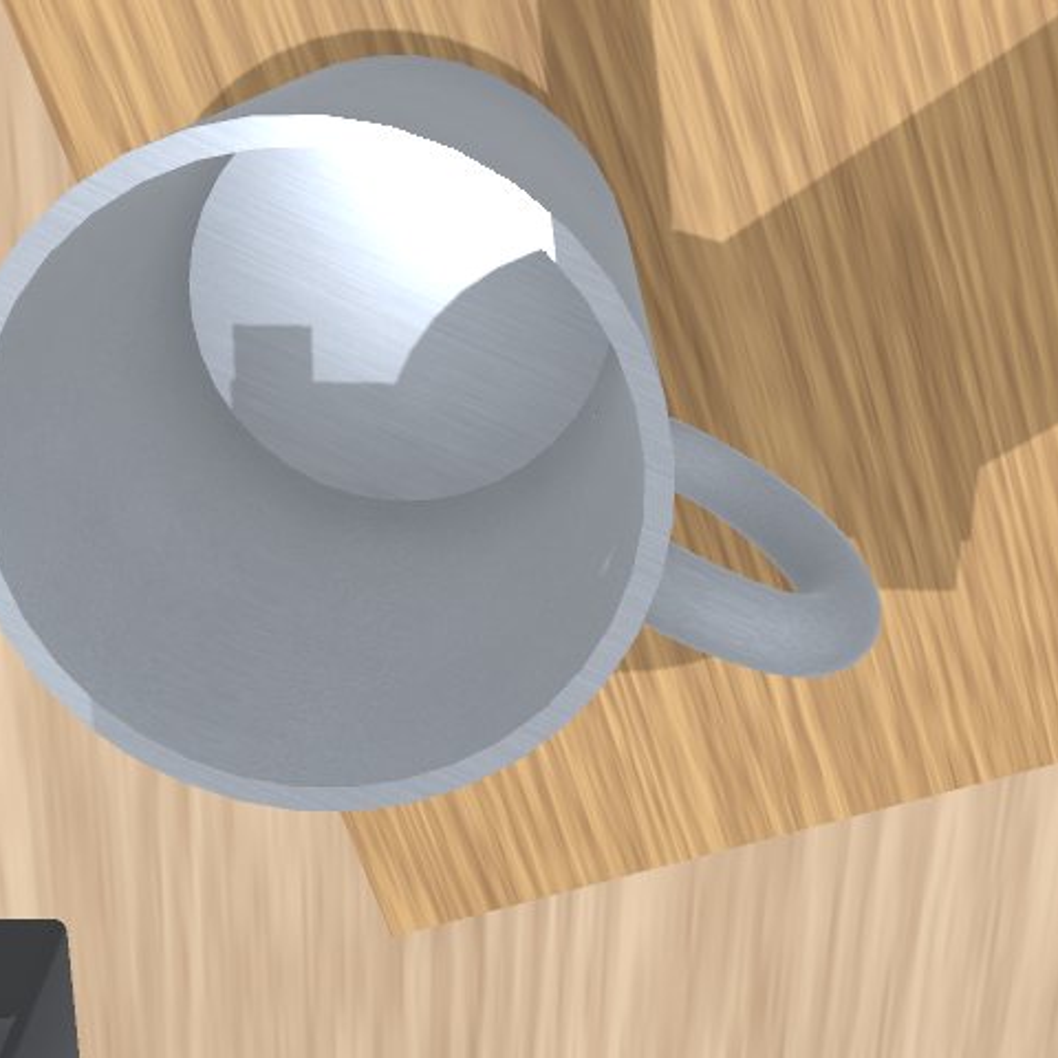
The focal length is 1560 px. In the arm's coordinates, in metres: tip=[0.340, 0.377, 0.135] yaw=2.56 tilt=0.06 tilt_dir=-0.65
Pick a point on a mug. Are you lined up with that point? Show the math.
Mug: pixel (355, 450)
Where the gripper would land: (573, 451)
Error right in the picture ≈ -0.036 m
Error up in the picture ≈ 0.000 m
Picture right, in the arm's axes = (cos(yaw), sin(yaw)) = (cos(2.56), sin(2.56)) = (-0.836, 0.549)
Picture up, in the arm's axes = (-sin(yaw), cos(yaw)) = (-0.549, -0.836)
Move = error right · picture right + error up · picture up = -0.036 · (-0.836, 0.549) + 0.000 · (-0.549, -0.836) = (0.030, -0.020) m
Goal = tip + move = (0.340, 0.377) + (0.030, -0.020) = (0.370, 0.357) m
Length of the move = √(0.030² + (-0.020)²) = 0.036 m
Lined up (within 0.02 m)? 0.036 ≥ 0.02, so no
